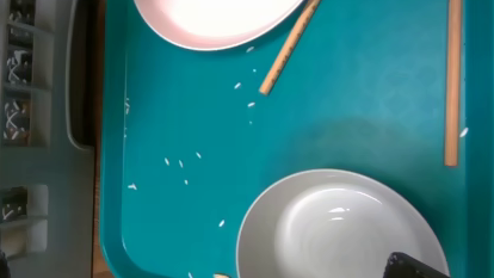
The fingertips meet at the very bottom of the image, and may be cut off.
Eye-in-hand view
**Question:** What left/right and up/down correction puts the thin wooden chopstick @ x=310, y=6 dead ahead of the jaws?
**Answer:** right by 8.2 cm and up by 3.7 cm

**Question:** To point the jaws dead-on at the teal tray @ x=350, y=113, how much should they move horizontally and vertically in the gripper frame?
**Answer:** right by 10.6 cm and down by 2.9 cm

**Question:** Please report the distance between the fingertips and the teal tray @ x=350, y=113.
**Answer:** ~20.8 cm

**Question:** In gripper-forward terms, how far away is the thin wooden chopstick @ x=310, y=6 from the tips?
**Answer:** ~22.1 cm

